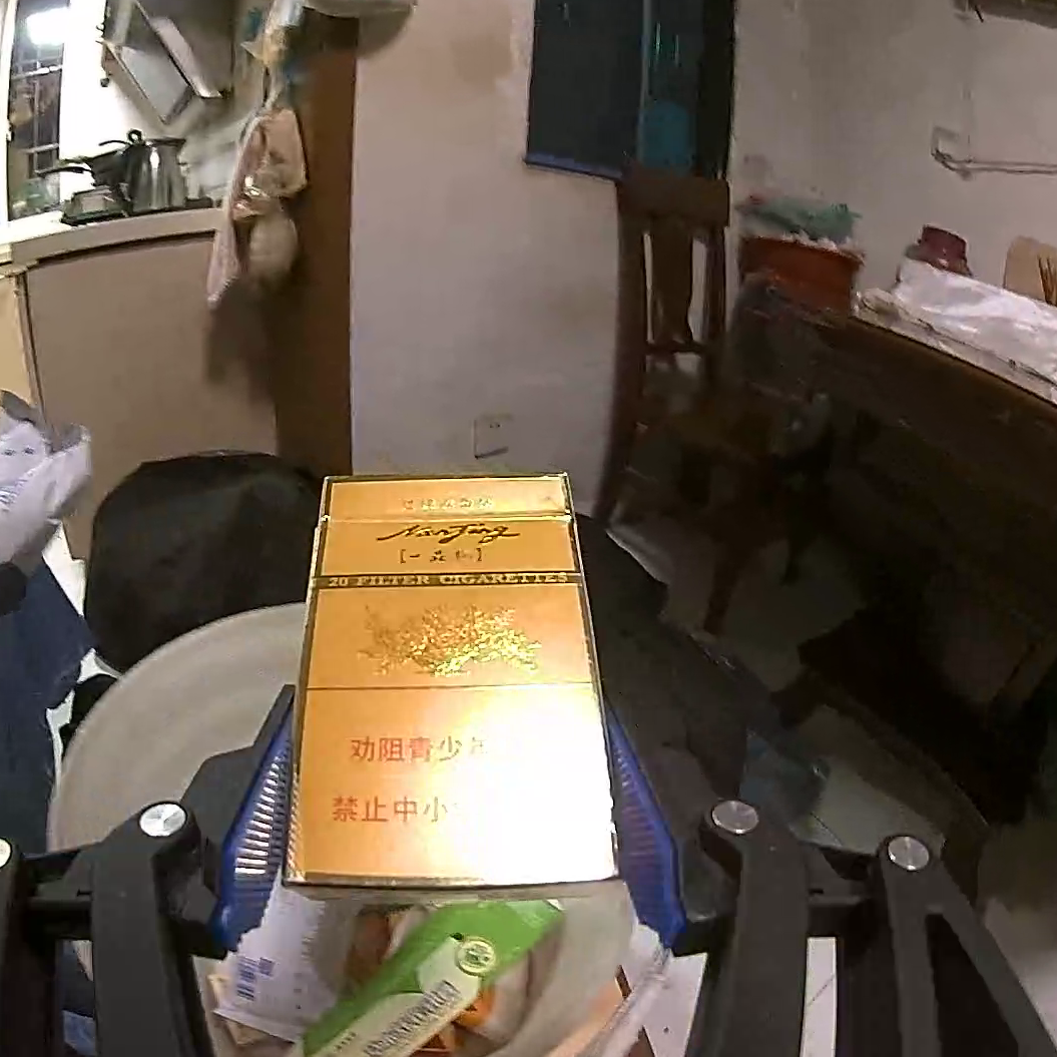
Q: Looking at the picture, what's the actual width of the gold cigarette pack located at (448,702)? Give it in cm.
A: 5.3
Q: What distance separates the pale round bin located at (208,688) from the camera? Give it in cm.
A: 30.4
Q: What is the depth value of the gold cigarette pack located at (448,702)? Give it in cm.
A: 10.4
